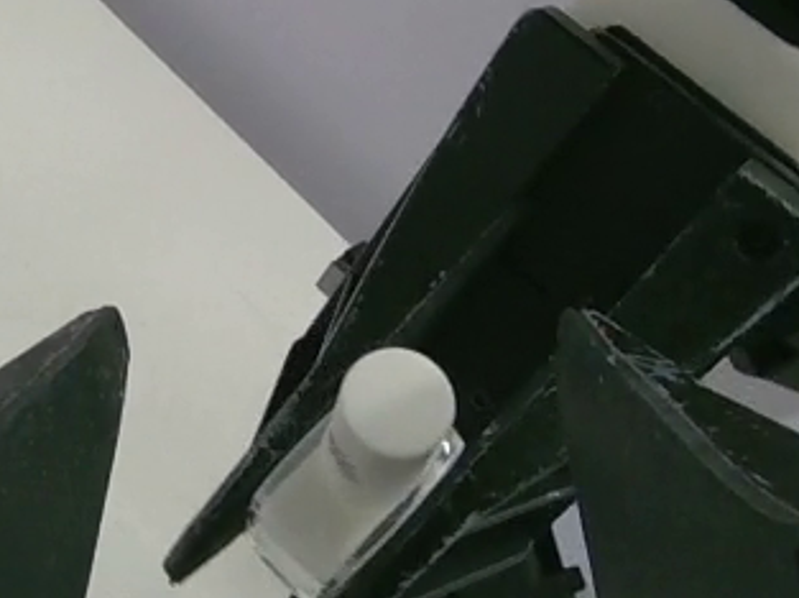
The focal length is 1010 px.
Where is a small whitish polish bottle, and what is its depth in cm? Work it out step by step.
Location: (358, 474)
Edges: (311, 431), (407, 516)
Size in pixels = sqrt((407 - 311)^2 + (516 - 431)^2) = 128 px
Real size ≈ 1.9 cm
Depth = focal length * real size / size in pixels = 1010 * 1.9 / 128 = 15.0 cm
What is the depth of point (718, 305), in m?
0.184
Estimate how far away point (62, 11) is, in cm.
79.8
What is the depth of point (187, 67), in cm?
89.3
